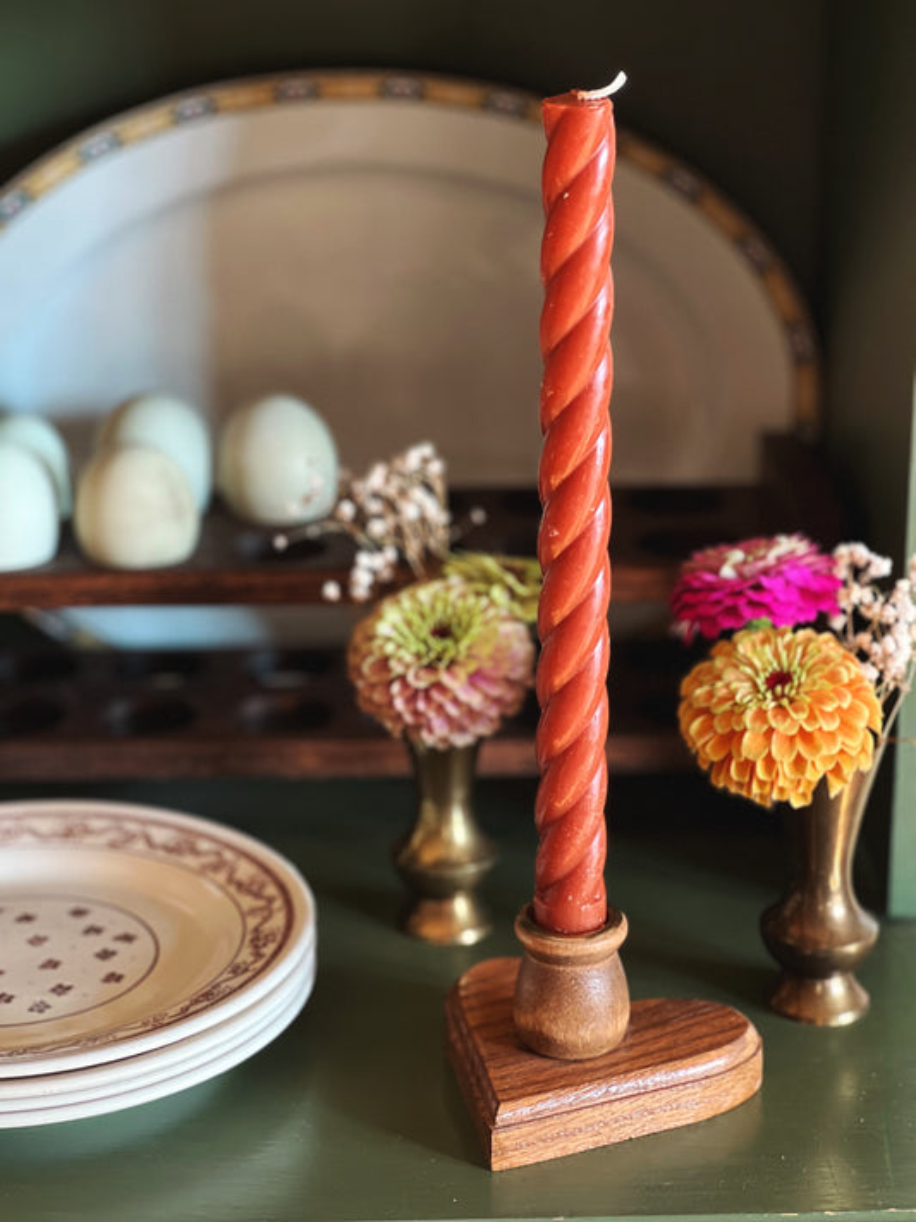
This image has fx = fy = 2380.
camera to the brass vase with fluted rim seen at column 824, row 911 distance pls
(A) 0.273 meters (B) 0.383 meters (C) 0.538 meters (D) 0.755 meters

D

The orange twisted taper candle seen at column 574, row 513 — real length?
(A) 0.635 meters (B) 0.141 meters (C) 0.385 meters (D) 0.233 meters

D

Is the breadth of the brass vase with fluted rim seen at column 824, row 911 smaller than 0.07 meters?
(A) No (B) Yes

B

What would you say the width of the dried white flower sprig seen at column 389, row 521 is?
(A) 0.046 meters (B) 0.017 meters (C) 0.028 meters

A

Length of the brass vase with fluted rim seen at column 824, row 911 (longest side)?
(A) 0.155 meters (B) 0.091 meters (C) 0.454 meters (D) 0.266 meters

B

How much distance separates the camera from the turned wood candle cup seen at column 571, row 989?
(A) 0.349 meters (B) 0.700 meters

B

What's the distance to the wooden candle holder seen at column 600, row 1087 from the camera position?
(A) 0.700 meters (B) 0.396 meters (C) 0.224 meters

A

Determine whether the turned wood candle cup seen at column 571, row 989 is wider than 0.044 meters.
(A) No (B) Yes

A

